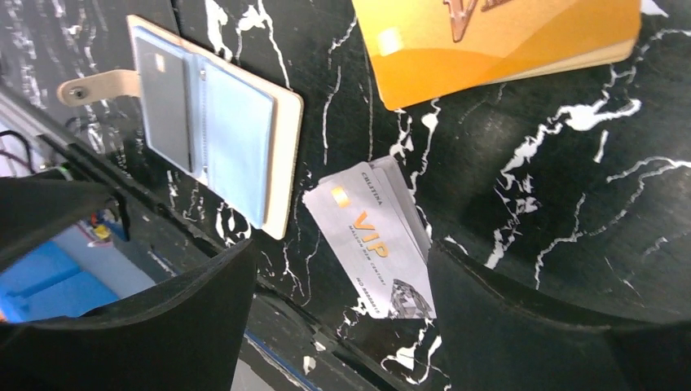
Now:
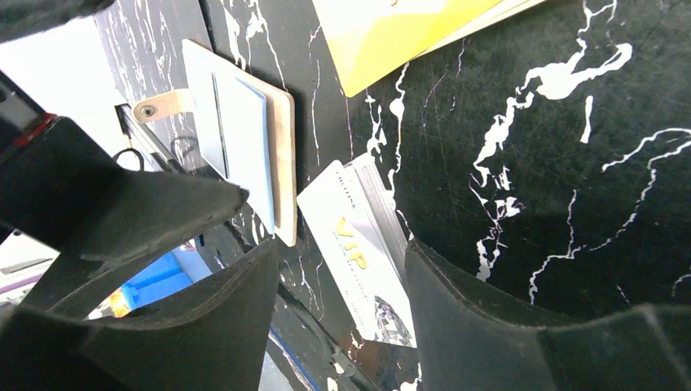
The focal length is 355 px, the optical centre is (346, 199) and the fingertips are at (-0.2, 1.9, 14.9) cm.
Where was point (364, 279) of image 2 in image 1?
[383, 265]
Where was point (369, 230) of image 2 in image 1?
[396, 224]
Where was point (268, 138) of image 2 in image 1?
[270, 138]
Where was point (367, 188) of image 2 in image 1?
[394, 188]
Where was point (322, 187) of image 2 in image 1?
[341, 186]
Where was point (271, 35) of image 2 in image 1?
[277, 33]
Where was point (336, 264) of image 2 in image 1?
[349, 254]
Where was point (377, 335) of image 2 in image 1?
[391, 312]
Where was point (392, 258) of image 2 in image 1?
[419, 248]
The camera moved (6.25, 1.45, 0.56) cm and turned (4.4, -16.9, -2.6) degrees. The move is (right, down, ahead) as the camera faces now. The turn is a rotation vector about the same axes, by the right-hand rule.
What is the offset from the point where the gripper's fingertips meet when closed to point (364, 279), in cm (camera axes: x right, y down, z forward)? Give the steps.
In image 1: (383, 265)
Lens distortion: small
Corrected for the turn = (383, 265) rotated by (-4.4, 16.9, 2.6) degrees = (493, 305)
Parallax in x = 493 - 364 = 129 px
Pixels from centre = 493 - 346 = 147 px
Depth = (focal length * move right - pixels from centre * move ahead) / parallax = (355 * 6.25 - 147 * 0.56) / 129 = (2218.75 - 82.32) / 129 = 2136.43 / 129 = 16.6 cm
Right of the camera = (x - centre x) * depth / focal length = (364 - 346) * 16.6 / 355 = 0.8 cm
Down from the camera = (y - centre y) * depth / focal length = (279 - 199) * 16.6 / 355 = 3.7 cm
From the fingertips = (right, down, depth) - fingertips = (0.8, 3.7, 16.6) - (-0.2, 1.9, 14.9) = (1.0, 1.8, 1.7) cm
Is that point where the fingertips would close? no
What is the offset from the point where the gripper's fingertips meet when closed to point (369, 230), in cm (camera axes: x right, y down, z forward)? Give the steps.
In image 1: (396, 224)
Lens distortion: small
Corrected for the turn = (396, 224) rotated by (-4.4, 16.9, 2.6) degrees = (510, 260)
Parallax in x = 510 - 369 = 141 px
Pixels from centre = 510 - 346 = 164 px
Depth = (focal length * move right - pixels from centre * move ahead) / parallax = (355 * 6.25 - 164 * 0.56) / 141 = (2218.75 - 91.84) / 141 = 2126.91 / 141 = 15.1 cm
Right of the camera = (x - centre x) * depth / focal length = (369 - 346) * 15.1 / 355 = 1.0 cm
Down from the camera = (y - centre y) * depth / focal length = (230 - 199) * 15.1 / 355 = 1.3 cm
From the fingertips = (right, down, depth) - fingertips = (1.0, 1.3, 15.1) - (-0.2, 1.9, 14.9) = (1.2, -0.6, 0.2) cm
Is that point where the fingertips would close? maybe
